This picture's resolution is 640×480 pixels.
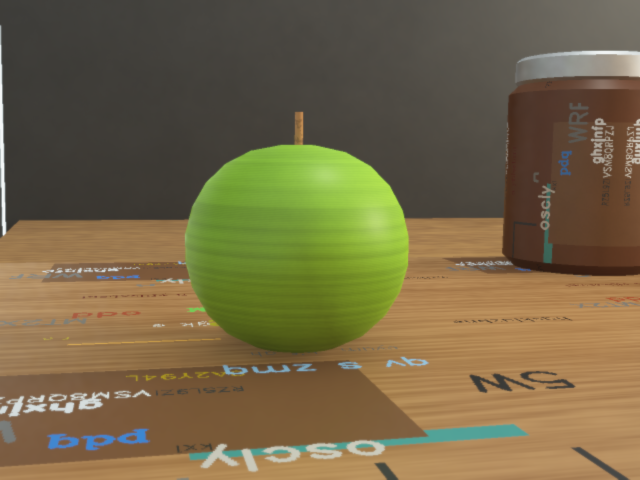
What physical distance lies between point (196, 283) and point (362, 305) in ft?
0.16

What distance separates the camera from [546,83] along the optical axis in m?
0.42

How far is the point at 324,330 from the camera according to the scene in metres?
0.22

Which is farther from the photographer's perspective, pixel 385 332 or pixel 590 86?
pixel 590 86

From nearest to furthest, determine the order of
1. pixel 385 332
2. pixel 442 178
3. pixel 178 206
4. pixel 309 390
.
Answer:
pixel 309 390 → pixel 385 332 → pixel 178 206 → pixel 442 178

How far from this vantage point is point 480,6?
0.84 metres

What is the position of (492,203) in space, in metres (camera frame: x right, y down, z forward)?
(0.192, -0.041, 0.867)

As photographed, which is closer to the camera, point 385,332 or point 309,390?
point 309,390

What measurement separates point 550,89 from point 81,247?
31.7 cm

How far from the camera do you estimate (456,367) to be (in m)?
0.23

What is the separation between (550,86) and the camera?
41.6 cm

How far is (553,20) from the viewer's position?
864mm

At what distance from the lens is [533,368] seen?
228mm

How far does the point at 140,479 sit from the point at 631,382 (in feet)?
0.46

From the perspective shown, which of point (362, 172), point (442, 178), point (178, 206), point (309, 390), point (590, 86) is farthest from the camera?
point (442, 178)

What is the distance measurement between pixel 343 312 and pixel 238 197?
44 millimetres

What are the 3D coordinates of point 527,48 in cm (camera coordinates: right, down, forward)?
(22.9, -21.1, 85.9)

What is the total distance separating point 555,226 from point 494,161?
0.46 metres

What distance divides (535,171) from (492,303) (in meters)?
0.12

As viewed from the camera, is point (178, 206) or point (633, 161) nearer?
point (633, 161)

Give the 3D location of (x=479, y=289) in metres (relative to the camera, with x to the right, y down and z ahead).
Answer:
(0.075, 0.023, 0.367)

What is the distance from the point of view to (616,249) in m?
0.41

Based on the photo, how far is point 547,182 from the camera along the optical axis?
41.8 centimetres
